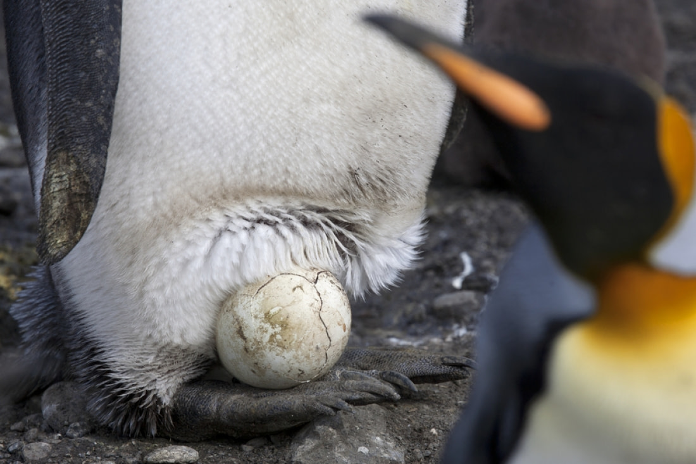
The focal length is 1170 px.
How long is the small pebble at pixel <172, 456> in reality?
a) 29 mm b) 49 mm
a)

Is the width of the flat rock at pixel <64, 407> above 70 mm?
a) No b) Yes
a)

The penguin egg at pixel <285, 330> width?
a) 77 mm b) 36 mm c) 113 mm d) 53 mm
a)

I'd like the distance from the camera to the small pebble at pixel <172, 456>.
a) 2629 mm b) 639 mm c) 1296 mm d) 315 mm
b)

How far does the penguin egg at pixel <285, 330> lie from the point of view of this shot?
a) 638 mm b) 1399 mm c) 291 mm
a)

